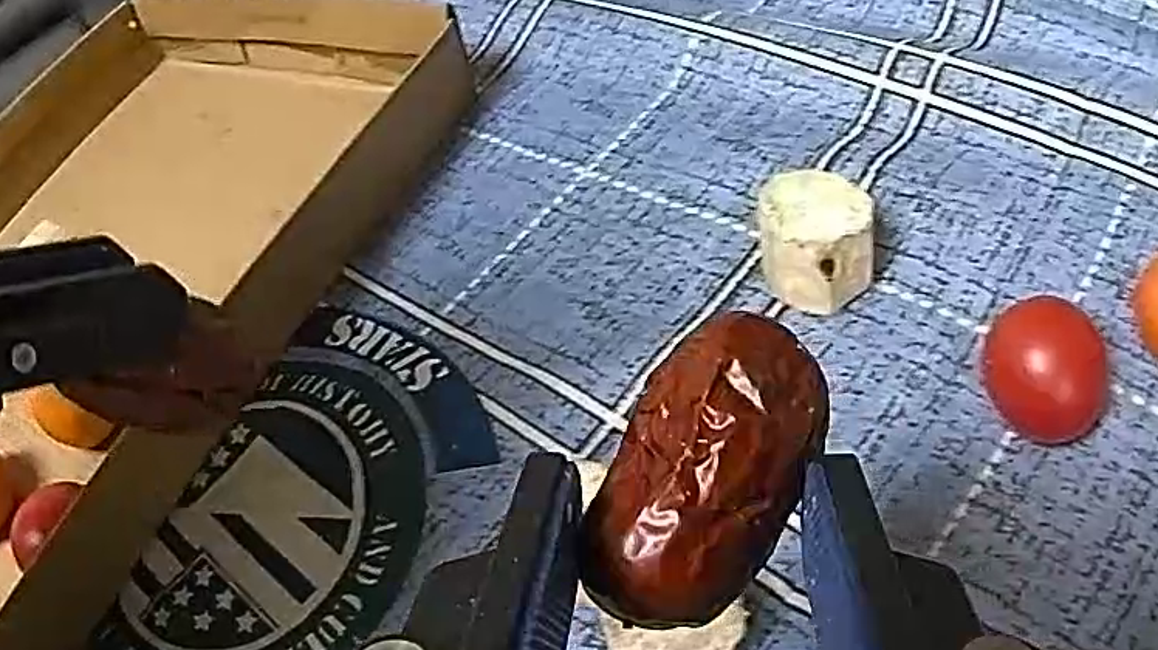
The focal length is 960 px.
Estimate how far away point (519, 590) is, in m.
0.087
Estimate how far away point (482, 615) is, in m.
0.083
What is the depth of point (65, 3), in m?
0.983
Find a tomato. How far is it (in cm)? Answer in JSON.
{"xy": [1044, 367], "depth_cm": 19.7}
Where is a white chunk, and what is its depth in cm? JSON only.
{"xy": [819, 240], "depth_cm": 23.6}
